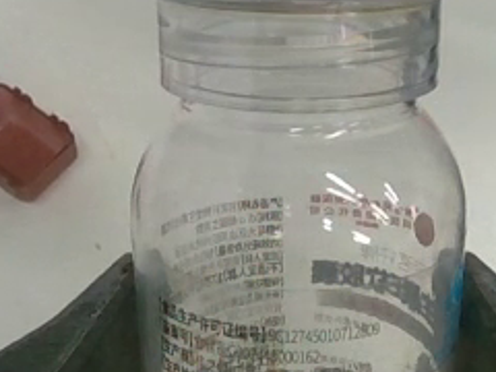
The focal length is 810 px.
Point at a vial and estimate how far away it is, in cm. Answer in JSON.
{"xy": [298, 193], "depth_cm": 10.0}
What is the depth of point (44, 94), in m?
0.31
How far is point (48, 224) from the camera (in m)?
0.29
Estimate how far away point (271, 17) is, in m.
0.09
